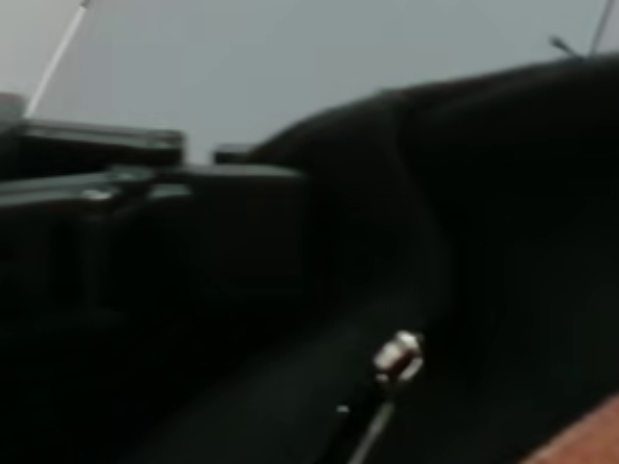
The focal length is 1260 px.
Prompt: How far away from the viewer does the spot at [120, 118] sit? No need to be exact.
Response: 32 inches.

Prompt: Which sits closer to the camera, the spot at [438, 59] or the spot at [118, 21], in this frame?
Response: The spot at [438, 59].

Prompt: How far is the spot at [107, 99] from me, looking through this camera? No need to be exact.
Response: 32 inches.

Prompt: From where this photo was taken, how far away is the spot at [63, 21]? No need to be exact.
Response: 34 inches.

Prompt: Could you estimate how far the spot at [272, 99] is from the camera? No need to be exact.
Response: 29 inches.

